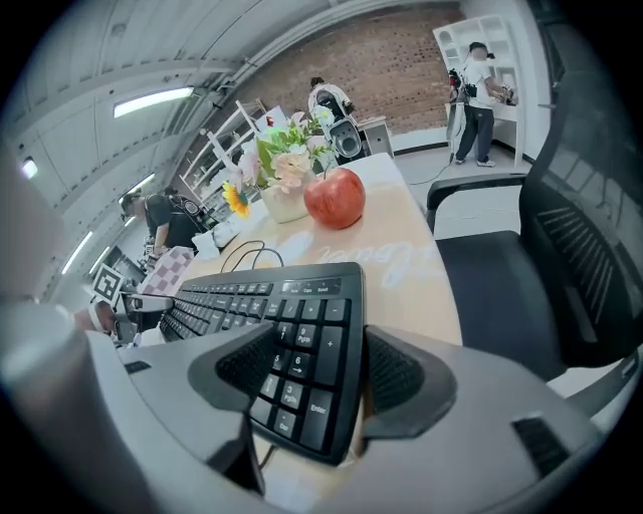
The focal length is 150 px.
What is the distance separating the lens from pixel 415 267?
124mm

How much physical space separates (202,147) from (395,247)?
508.0 centimetres

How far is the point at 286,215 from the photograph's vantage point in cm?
28.4

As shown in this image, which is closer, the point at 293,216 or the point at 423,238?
the point at 423,238

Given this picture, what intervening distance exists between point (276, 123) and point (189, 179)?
3343mm

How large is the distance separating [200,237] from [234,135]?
10.225ft

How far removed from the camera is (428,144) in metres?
2.02

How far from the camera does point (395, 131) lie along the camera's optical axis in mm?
2065

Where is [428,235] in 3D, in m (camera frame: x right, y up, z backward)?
(0.114, 0.018, -0.138)

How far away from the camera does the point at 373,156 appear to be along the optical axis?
389 millimetres

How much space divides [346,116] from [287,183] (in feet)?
6.20

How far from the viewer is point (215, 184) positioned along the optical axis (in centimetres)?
316.6

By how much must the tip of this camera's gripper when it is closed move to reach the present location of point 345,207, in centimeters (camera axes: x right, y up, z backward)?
(3.8, 10.7, -6.7)

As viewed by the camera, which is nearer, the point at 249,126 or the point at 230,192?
the point at 230,192

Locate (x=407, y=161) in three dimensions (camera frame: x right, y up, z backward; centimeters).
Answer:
(143.7, 149.3, -204.9)

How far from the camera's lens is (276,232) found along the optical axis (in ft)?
0.96

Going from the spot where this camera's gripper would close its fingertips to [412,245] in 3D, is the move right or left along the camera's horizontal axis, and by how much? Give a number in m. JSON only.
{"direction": "right", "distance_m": 0.102}

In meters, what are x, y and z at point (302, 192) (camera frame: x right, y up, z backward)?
(-0.028, 0.104, -0.249)

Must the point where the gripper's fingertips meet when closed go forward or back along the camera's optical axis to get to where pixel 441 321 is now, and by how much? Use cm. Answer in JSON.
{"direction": "back", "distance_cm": 1.9}

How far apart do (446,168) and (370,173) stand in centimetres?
217.5

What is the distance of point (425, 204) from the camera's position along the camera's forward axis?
1251mm

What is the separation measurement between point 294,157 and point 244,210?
5.79 inches

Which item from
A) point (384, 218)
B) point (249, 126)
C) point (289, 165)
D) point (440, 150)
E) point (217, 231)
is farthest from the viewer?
point (249, 126)

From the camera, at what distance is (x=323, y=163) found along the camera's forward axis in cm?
237.4

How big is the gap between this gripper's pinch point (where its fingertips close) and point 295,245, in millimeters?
142

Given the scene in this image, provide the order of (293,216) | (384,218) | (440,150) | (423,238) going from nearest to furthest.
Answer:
(423,238), (384,218), (293,216), (440,150)

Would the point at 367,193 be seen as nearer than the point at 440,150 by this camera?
Yes
